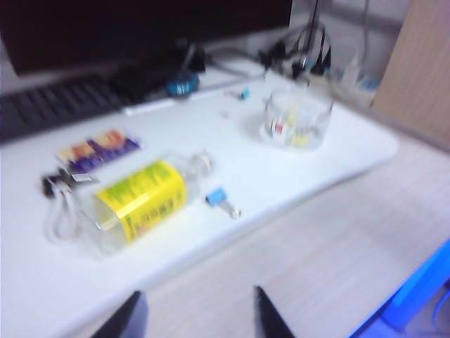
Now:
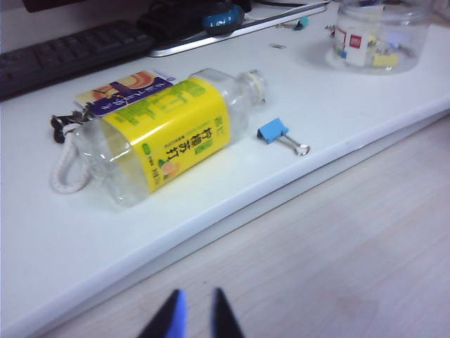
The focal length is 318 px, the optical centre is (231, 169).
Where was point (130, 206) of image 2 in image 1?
[112, 257]
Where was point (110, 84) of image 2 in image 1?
[88, 143]
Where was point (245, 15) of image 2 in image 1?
[200, 78]
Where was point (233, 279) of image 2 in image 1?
[183, 307]
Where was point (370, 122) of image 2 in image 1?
[283, 193]
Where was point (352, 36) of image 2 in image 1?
[276, 126]
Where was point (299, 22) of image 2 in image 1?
[242, 94]
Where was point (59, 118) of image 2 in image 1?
[50, 179]
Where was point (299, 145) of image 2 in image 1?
[234, 210]
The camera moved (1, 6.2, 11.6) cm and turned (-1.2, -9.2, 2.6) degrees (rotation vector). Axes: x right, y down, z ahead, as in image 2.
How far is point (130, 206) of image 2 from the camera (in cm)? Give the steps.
Match in image 1: (112, 257)
Lens distortion: small
Corrected for the turn = (112, 257) rotated by (1.2, 9.2, -2.6) degrees = (172, 250)
Shift in y = 250 - 206 = 44 px
Pixels from centre = 250 - 169 = 81 px
Depth = (focal length * move down - pixels from centre * move ahead) / shift = (318 * 6.2 - 81 * 11.6) / 44 = (1971.6 - 939.6) / 44 = 1032 / 44 = 23.5 cm
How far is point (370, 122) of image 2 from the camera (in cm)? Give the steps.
Match in image 1: (283, 193)
Lens distortion: small
Corrected for the turn = (283, 193) rotated by (1.2, 9.2, -2.6) degrees = (338, 183)
Shift in y = 183 - 122 = 61 px
Pixels from centre = 183 - 169 = 14 px
Depth = (focal length * move down - pixels from centre * move ahead) / shift = (318 * 6.2 - 14 * 11.6) / 61 = (1971.6 - 162.4) / 61 = 1809.2 / 61 = 29.7 cm
